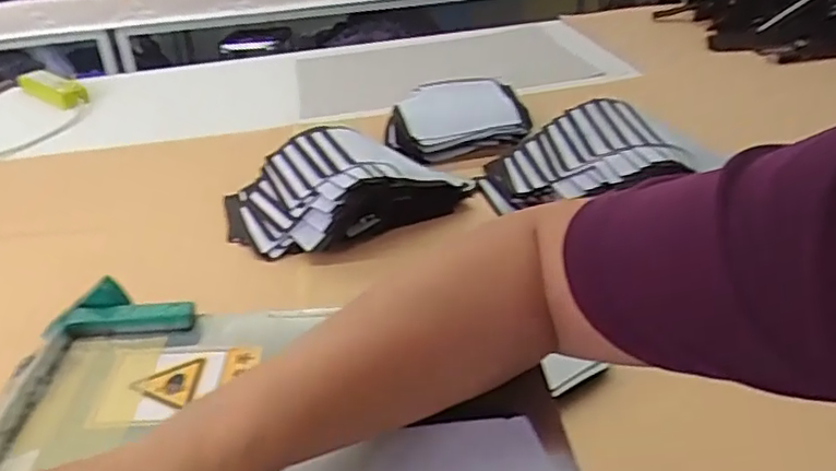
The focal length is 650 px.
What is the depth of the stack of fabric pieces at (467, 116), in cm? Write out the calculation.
Edge pixels: (384, 142), (528, 110)
True span ≈ 21.9 cm
Span in pixels = √((528 - 384)² + (142 - 110)²) = 148 px
Distance = focal length × true span / span in pixels = 650 × 21.9 / 148 = 96.2 cm
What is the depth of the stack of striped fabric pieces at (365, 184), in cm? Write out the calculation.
Edge pixels: (229, 241), (451, 174)
True span ≈ 28.2 cm
Span in pixels = √((451 - 229)² + (241 - 174)²) = 232 px
Distance = focal length × true span / span in pixels = 650 × 28.2 / 232 = 79.0 cm
